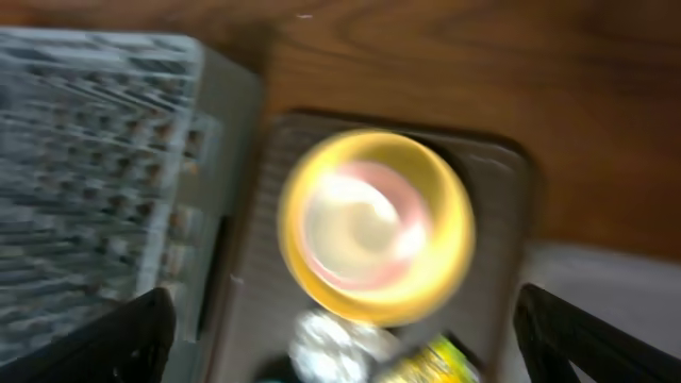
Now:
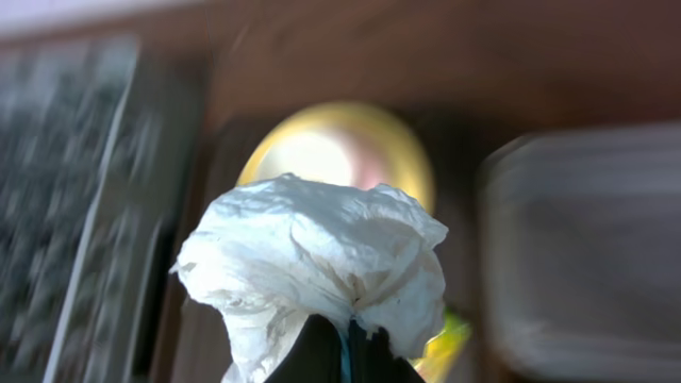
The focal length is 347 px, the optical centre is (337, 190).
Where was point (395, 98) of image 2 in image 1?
[458, 126]
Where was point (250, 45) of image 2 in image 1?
[313, 30]
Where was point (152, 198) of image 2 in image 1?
[212, 194]
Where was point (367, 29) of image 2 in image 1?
[443, 34]
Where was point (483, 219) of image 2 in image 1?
[520, 277]
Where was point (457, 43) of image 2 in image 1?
[542, 72]
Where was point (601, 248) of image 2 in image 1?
[633, 333]
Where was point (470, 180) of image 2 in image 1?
[517, 234]
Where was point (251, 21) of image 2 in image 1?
[317, 0]
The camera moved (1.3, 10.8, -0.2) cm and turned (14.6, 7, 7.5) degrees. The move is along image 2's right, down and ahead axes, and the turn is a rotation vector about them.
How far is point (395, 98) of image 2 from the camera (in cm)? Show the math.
Same point in image 1: (458, 126)
Lens distortion: small
Without the rotation = (458, 126) rotated by (-14.6, -7, -7.5) degrees = (407, 204)
Shift in y = 204 - 98 = 106 px
Pixels from centre = 204 - 190 = 14 px
Depth = (focal length * move down - pixels from centre * move ahead) / shift = (347 * 10.8 - 14 * (-0.2)) / 106 = (3747.6 - (-2.8)) / 106 = 3750.4 / 106 = 35.4 cm
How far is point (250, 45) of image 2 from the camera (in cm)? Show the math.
Same point in image 1: (313, 30)
Lens distortion: small
Without the rotation = (313, 30) rotated by (-14.6, -7, -7.5) degrees = (259, 133)
Shift in y = 133 - 45 = 88 px
Pixels from centre = 133 - 190 = -57 px
Depth = (focal length * move down - pixels from centre * move ahead) / shift = (347 * 10.8 - (-57) * (-0.2)) / 88 = (3747.6 - 11.4) / 88 = 3736.2 / 88 = 42.5 cm
